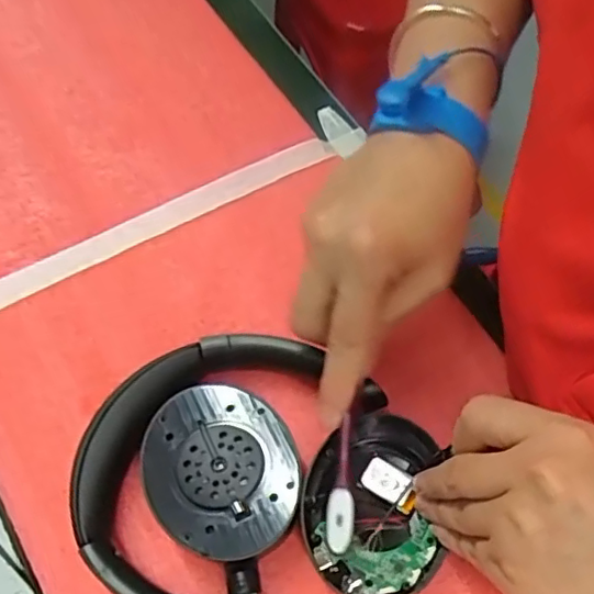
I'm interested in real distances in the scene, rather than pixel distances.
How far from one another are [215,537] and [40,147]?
0.289 metres

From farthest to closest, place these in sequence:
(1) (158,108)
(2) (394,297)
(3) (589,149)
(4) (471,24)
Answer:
1. (1) (158,108)
2. (4) (471,24)
3. (2) (394,297)
4. (3) (589,149)

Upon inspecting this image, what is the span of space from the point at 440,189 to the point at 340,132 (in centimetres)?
18.9

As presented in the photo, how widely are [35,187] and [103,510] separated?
225mm

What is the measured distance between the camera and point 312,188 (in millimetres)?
426

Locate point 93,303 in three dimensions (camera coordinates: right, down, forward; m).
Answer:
(-0.113, 0.007, 0.394)

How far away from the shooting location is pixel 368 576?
27.9cm

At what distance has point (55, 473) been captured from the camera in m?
0.338

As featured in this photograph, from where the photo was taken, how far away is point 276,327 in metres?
0.379

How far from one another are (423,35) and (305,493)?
0.796 feet

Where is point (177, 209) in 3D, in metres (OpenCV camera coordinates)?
(-0.070, -0.050, 0.428)

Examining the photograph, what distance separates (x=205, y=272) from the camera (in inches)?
15.69

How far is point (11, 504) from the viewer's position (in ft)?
1.090

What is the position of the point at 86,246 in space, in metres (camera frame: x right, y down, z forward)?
(-0.121, -0.026, 0.416)

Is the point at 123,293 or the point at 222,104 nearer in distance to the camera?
the point at 123,293

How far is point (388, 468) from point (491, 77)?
205 millimetres

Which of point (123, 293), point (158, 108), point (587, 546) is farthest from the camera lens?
point (158, 108)

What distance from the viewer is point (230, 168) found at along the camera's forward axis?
44.5 cm

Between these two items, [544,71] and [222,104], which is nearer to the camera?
[544,71]

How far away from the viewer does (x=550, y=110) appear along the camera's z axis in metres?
0.292

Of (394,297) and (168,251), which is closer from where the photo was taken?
(394,297)

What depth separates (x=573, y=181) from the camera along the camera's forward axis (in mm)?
268

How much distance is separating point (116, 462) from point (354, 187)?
0.170 m
